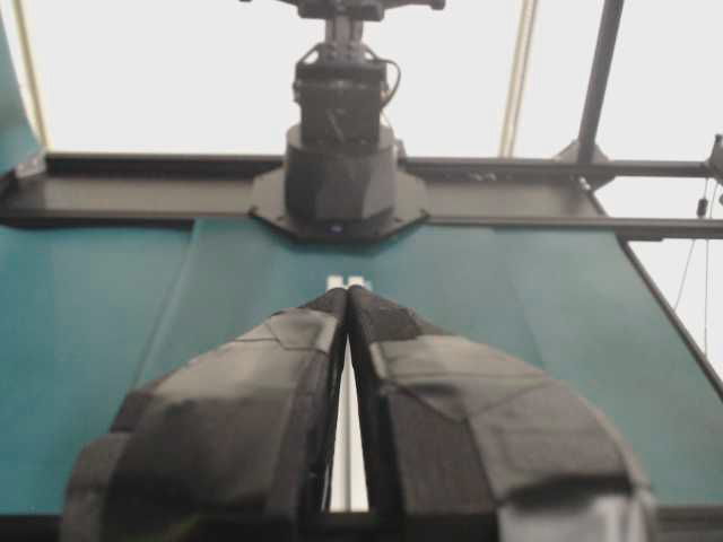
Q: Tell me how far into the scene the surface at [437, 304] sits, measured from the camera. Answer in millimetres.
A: About 622 millimetres
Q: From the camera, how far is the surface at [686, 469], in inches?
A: About 18.1 inches
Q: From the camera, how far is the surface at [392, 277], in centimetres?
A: About 66.1 centimetres
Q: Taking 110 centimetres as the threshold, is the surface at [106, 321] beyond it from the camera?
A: Nope
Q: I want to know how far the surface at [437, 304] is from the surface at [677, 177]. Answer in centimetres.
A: About 48.3 centimetres
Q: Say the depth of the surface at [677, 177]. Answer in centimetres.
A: About 92.4 centimetres
